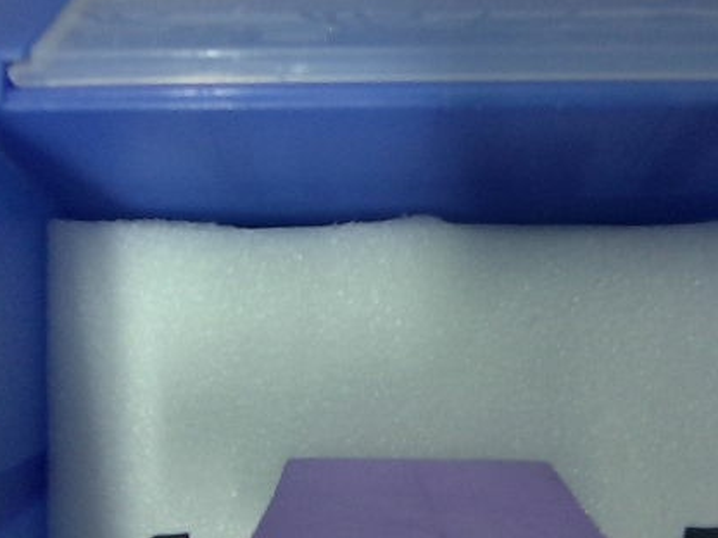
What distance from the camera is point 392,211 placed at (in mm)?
189

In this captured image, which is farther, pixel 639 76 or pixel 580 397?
pixel 580 397

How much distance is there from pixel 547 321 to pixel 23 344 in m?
0.117

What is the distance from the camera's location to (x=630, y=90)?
0.483 feet

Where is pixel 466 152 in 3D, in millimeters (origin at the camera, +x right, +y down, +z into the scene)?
(22, -24, 165)

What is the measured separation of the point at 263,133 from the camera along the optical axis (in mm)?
157

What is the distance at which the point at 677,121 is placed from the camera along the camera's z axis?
0.153 meters

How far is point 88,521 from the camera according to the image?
0.181 m

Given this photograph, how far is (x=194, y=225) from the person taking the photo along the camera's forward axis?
7.34 inches

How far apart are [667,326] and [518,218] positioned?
0.042m

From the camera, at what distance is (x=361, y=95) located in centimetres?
14.8

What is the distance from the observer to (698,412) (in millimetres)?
183

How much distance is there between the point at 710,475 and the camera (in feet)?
0.597

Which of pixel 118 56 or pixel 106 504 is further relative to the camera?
pixel 106 504

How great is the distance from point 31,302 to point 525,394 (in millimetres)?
113

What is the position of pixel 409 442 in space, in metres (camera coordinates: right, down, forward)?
(0.012, 0.040, 0.185)

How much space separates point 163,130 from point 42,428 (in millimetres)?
76

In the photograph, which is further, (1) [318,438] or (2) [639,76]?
(1) [318,438]

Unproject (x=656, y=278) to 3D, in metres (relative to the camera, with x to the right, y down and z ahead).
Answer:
(0.069, 0.002, 0.184)

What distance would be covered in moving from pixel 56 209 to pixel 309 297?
61mm

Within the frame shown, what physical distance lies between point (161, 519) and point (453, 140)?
4.18 inches
